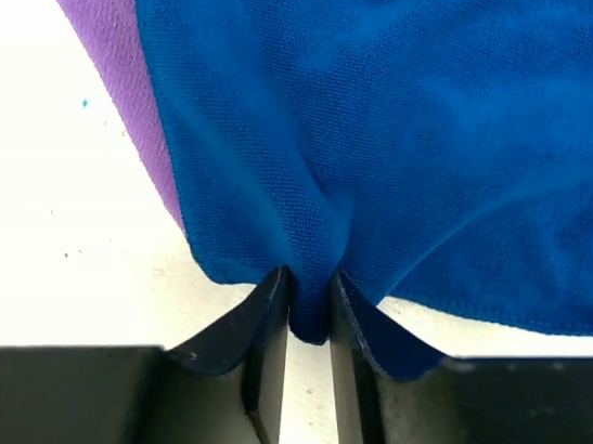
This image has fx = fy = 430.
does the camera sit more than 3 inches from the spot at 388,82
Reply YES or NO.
YES
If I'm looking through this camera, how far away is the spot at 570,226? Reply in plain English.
The spot at 570,226 appears at a camera distance of 6.1 inches.
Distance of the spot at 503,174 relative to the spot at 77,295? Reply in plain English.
distance from the spot at 77,295 to the spot at 503,174 is roughly 6.9 inches
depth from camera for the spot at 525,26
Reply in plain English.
The depth of the spot at 525,26 is 5.5 inches.
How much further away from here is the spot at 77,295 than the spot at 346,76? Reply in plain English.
The spot at 77,295 is farther from the camera than the spot at 346,76 by 1.6 inches.
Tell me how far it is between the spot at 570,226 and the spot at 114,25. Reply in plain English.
The spot at 570,226 and the spot at 114,25 sit about 7.0 inches from each other.
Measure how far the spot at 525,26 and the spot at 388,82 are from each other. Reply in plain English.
The distance of the spot at 525,26 from the spot at 388,82 is about 1.9 inches.
